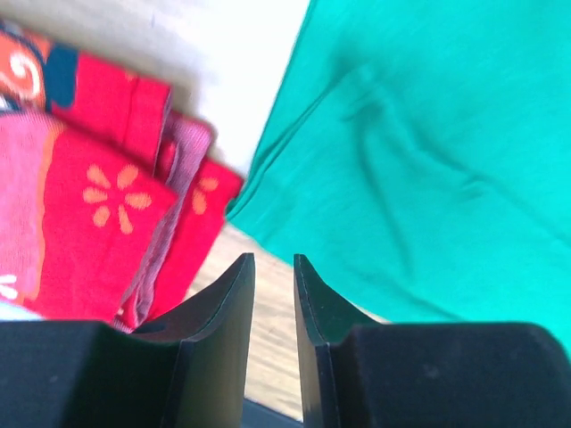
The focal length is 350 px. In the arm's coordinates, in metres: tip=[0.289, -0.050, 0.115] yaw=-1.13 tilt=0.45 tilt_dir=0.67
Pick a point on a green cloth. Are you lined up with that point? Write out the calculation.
Green cloth: at (411, 167)
Where the gripper would land: (294, 186)
Gap right in the image: about 0.074 m
Gap up in the image: about 0.017 m
Image right, in the arm's axes = (cos(yaw), sin(yaw)) = (cos(-1.13), sin(-1.13)) = (0.427, -0.904)
Image up, in the arm's axes = (-sin(yaw), cos(yaw)) = (0.904, 0.427)
Move = gap right * image right + gap up * image up = 0.074 * (0.427, -0.904) + 0.017 * (0.904, 0.427) = (0.047, -0.060) m
Target = tip + move = (0.289, -0.050) + (0.047, -0.060) = (0.336, -0.110) m
Distance to move = sqrt(0.047^2 + (-0.060)^2) = 0.076 m
Lined up (within 0.02 m)? 0.076 >= 0.02, so no
